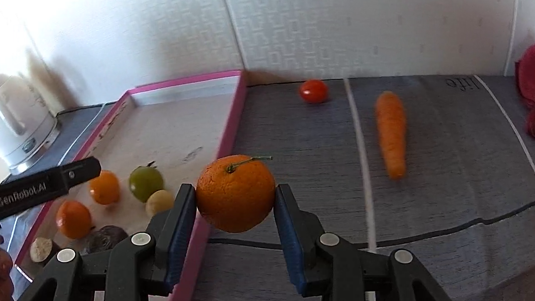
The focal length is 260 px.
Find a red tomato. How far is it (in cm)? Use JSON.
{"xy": [312, 92], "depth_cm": 26.1}
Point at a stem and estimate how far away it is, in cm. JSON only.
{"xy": [231, 166], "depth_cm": 11.5}
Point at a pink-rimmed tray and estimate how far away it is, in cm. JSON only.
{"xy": [181, 123], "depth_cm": 30.9}
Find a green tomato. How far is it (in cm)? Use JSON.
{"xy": [146, 180], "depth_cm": 21.2}
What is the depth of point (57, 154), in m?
0.34
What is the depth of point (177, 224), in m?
0.09
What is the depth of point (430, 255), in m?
0.12
